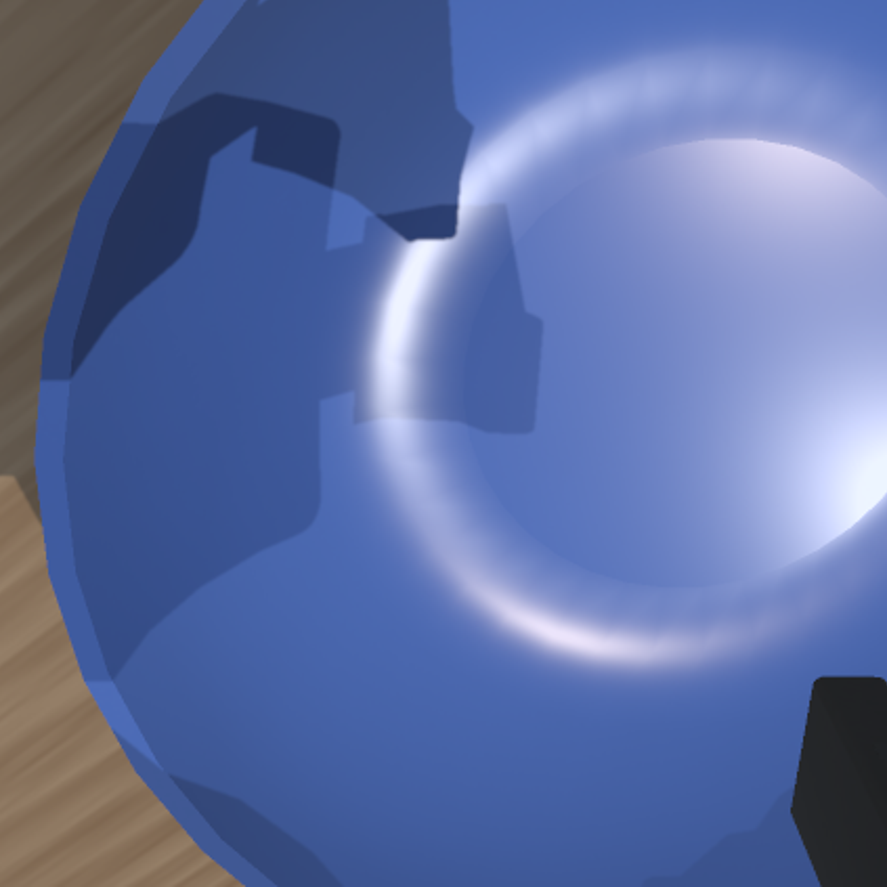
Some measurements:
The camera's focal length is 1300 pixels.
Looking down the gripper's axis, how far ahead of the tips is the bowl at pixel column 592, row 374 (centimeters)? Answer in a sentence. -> Ignoring sideways offset, the bowl at pixel column 592, row 374 is ahead of the fingertips along the tool axis by 6.4 centimeters.
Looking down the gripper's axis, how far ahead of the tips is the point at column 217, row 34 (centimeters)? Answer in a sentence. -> Ignoring sideways offset, the point at column 217, row 34 is ahead of the fingertips along the tool axis by 2.6 centimeters.
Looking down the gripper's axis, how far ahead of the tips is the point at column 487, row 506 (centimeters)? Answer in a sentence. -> Ignoring sideways offset, the point at column 487, row 506 is ahead of the fingertips along the tool axis by 6.4 centimeters.
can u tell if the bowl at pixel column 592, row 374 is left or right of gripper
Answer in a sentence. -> Compared with the jaws, the bowl at pixel column 592, row 374 is off to the right.
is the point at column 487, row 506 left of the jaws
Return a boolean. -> False
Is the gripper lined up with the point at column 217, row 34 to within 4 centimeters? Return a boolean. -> False
